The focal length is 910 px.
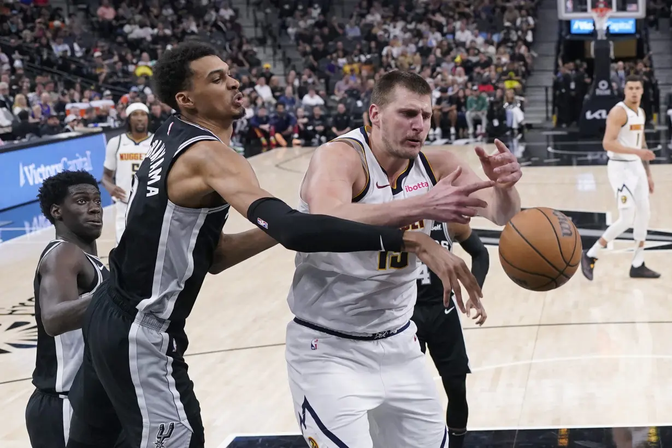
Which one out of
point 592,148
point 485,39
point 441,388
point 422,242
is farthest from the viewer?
point 485,39

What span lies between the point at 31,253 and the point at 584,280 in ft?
20.4

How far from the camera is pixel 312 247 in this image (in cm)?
274

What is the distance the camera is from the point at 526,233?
134 inches

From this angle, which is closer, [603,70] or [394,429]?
[394,429]

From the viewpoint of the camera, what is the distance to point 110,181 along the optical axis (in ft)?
27.7

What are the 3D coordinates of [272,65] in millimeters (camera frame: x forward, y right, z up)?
(27094, -1895, 4709)

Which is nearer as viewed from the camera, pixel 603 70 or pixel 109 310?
pixel 109 310

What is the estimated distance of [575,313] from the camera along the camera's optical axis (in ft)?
24.2

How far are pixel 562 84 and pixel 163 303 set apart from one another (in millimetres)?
20535

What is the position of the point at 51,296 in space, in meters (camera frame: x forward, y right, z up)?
(3.45, -1.08, -0.28)

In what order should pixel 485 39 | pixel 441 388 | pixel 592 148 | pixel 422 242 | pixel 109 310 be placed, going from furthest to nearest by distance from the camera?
pixel 485 39 > pixel 592 148 > pixel 441 388 > pixel 109 310 > pixel 422 242

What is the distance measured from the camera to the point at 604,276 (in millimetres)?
8648

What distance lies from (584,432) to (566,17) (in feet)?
56.2

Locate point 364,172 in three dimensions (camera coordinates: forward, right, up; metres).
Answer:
(3.35, 0.11, 0.19)

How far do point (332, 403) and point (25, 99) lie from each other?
1620 cm

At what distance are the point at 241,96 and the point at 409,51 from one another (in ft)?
72.2

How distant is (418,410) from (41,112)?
16.6 meters

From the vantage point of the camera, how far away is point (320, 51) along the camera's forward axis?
25.6m

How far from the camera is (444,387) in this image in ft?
14.9

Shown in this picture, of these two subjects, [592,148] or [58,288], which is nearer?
[58,288]

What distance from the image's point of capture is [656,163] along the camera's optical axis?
636 inches

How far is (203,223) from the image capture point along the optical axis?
3125 millimetres
